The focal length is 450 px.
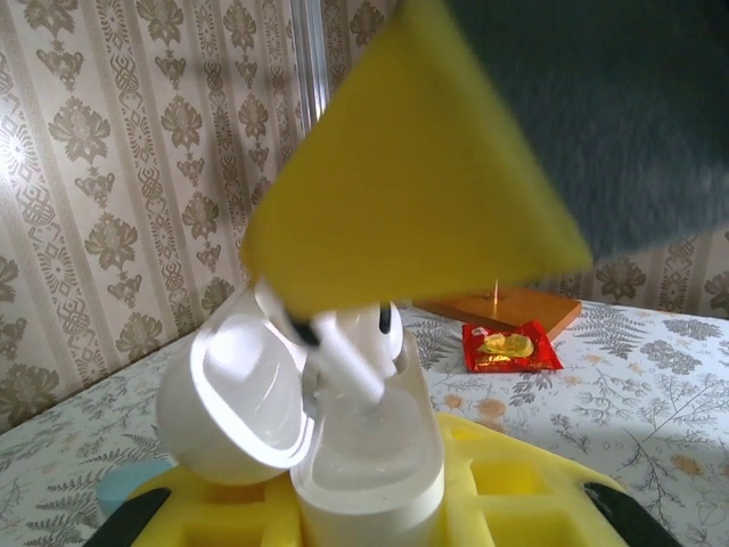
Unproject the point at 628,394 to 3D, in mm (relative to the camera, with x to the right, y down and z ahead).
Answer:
(266, 124, 451)

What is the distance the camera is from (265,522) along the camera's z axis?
0.054 metres

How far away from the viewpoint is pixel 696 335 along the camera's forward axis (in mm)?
546

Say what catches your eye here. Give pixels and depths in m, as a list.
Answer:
- red snack packet (512,348): 0.525 m
- orange wooden board (501,305): 0.632 m
- glossy white charging case (365,457): 0.057 m

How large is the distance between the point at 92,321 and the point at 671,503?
2.040ft

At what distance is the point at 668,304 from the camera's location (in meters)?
0.655

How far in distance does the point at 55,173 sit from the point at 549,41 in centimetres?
59.2

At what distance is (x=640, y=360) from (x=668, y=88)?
55.1cm

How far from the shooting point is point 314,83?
807 mm

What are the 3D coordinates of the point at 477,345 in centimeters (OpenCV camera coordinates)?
(13.1, 8.6, 53.2)

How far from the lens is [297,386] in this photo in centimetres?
6.7

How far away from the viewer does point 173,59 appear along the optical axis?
1.976 ft

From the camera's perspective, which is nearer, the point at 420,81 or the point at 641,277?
the point at 420,81

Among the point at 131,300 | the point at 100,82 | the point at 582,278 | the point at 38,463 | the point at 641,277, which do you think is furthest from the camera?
the point at 582,278

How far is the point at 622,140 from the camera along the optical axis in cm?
4.5

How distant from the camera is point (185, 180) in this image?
640 mm

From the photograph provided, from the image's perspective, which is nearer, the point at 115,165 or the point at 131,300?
the point at 115,165

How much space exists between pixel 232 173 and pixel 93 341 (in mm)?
320
